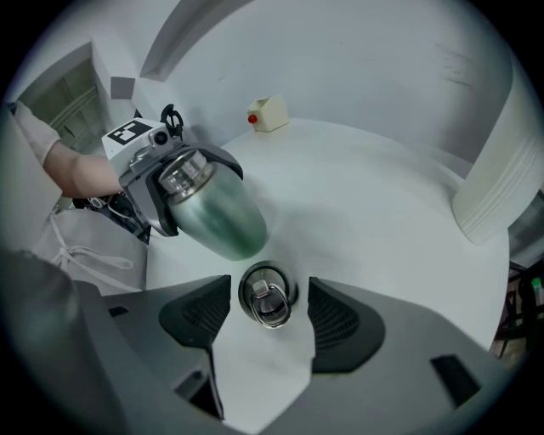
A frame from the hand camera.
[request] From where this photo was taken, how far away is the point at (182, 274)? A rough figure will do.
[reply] Roughly 7 in from the viewpoint.
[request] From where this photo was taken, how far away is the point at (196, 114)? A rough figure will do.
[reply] Roughly 31 in from the viewpoint.
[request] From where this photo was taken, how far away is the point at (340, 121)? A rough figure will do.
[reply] Roughly 18 in from the viewpoint.
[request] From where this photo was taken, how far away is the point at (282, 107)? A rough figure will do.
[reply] Roughly 14 in from the viewpoint.
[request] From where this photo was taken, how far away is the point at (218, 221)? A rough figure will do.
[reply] Roughly 4 in from the viewpoint.
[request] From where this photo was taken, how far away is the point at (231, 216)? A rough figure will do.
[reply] Roughly 4 in from the viewpoint.
